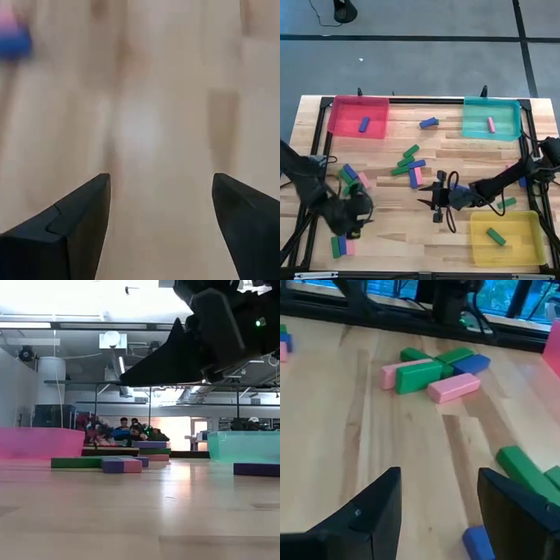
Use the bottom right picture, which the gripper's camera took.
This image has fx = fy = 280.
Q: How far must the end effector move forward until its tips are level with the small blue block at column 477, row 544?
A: 5.1 centimeters
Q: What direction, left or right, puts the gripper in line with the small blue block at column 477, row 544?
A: right
